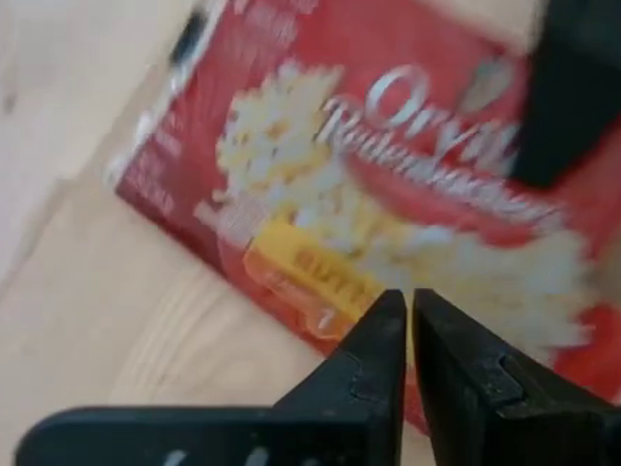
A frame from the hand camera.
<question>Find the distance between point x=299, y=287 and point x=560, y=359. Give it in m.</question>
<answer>0.081</answer>
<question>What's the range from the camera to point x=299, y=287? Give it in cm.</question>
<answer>15.0</answer>
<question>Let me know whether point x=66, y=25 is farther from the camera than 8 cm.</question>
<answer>Yes.</answer>
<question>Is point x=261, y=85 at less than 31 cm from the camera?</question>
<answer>Yes.</answer>
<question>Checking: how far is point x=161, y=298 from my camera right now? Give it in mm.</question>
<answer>155</answer>
